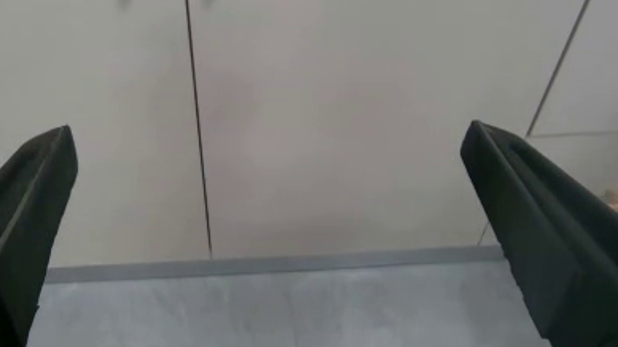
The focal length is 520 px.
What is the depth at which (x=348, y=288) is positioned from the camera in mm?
877

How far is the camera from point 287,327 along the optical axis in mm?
820

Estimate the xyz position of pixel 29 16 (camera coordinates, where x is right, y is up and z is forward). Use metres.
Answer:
(-0.272, 0.154, 0.470)

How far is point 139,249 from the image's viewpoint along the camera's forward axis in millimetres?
725

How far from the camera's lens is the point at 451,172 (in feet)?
2.335

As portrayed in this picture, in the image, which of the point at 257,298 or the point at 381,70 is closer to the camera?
the point at 381,70

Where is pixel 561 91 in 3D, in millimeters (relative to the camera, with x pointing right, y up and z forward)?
(288, 95, 644)

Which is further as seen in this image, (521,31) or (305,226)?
(305,226)

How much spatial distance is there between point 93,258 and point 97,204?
0.116 m

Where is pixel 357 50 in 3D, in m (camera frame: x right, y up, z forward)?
(0.049, 0.130, 0.560)

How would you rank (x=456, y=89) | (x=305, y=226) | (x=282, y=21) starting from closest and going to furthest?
(x=282, y=21), (x=456, y=89), (x=305, y=226)

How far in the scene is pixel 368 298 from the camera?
2.849 ft

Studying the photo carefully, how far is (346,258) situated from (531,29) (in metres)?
0.457

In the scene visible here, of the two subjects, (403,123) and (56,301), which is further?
(56,301)

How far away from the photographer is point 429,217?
77.1 centimetres

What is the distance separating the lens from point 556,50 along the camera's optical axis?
1.976 feet

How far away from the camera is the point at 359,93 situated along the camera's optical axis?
600 millimetres

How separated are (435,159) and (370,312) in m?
0.294

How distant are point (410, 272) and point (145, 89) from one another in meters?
0.565

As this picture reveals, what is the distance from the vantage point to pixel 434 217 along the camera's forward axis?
0.773 metres

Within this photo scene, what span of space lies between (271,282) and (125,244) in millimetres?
268

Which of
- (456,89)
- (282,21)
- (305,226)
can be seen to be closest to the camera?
(282,21)

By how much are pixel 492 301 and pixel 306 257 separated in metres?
0.310
